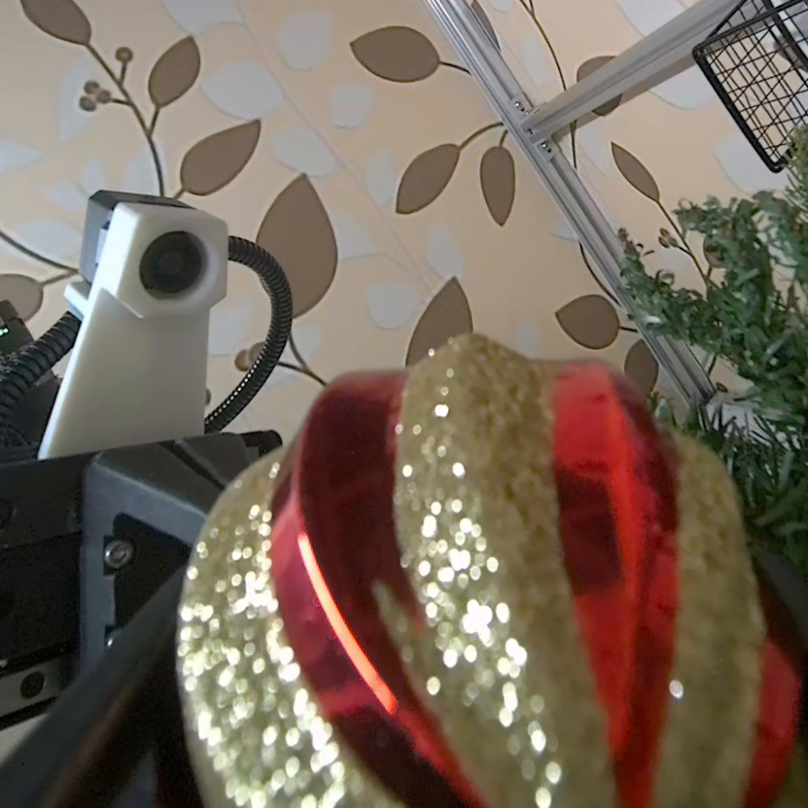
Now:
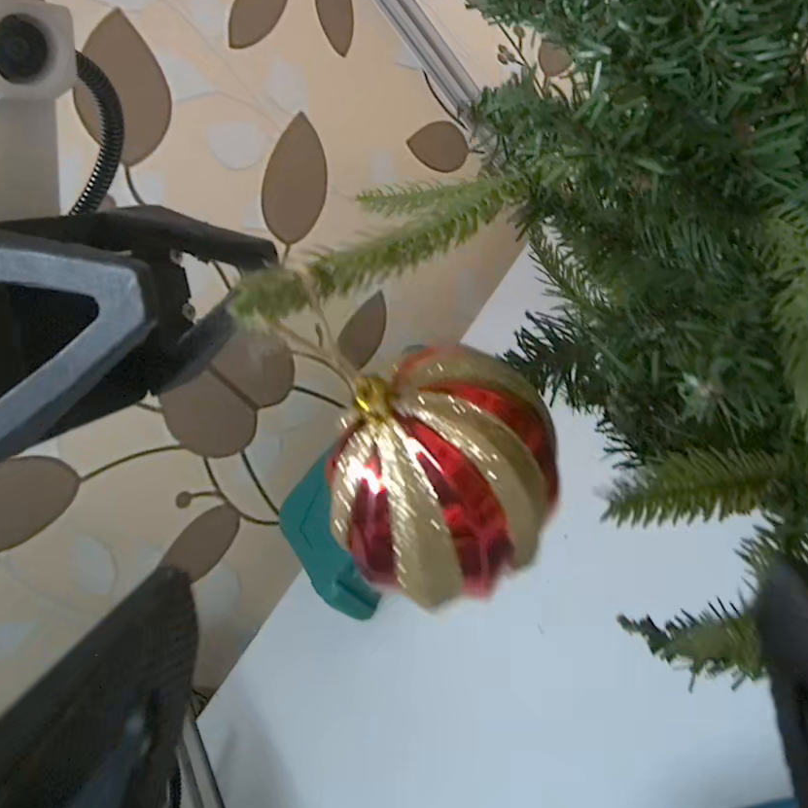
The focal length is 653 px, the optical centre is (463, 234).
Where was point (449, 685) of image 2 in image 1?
out of view
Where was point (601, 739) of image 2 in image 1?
out of view
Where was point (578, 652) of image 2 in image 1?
out of view
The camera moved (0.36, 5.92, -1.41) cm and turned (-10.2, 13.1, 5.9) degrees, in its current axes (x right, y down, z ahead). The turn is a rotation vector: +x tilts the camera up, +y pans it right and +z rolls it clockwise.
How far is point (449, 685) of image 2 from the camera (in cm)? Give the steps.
In image 1: out of view, so can't triangulate
Depth by eye ≈ 51.7 cm
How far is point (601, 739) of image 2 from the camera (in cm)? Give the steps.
In image 1: out of view, so can't triangulate
Depth by eye ≈ 41.4 cm
